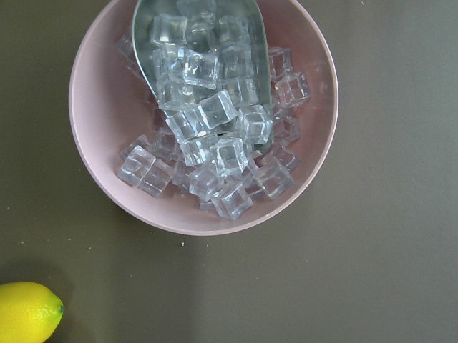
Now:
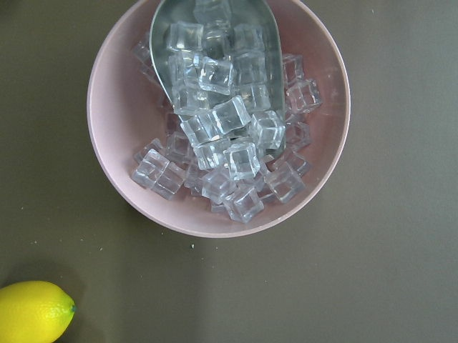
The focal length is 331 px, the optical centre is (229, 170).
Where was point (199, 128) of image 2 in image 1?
[184, 124]
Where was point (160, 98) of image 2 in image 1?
[146, 93]
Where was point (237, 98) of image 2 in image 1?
[223, 92]
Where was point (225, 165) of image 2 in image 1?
[213, 161]
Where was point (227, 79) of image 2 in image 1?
[212, 73]
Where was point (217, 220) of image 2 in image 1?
[205, 217]
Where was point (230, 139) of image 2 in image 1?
[218, 135]
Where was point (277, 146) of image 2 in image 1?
[265, 141]
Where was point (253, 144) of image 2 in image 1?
[240, 139]
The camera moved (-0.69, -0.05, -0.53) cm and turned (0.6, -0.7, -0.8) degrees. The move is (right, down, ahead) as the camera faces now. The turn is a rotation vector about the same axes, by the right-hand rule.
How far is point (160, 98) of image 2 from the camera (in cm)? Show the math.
Match in image 1: (146, 93)
Lens distortion: small
With the camera's turn undone = (146, 93) rotated by (-0.6, 0.7, 0.8) degrees = (152, 96)
Shift in x = 152 - 160 = -8 px, too small to triangulate
Estimated depth ≈ 32.6 cm
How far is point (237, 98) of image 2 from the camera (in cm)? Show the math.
Match in image 1: (223, 92)
Lens distortion: small
With the camera's turn undone = (223, 92) rotated by (-0.6, 0.7, 0.8) degrees = (228, 96)
Shift in x = 228 - 237 = -9 px, too small to triangulate
Estimated depth ≈ 25.1 cm
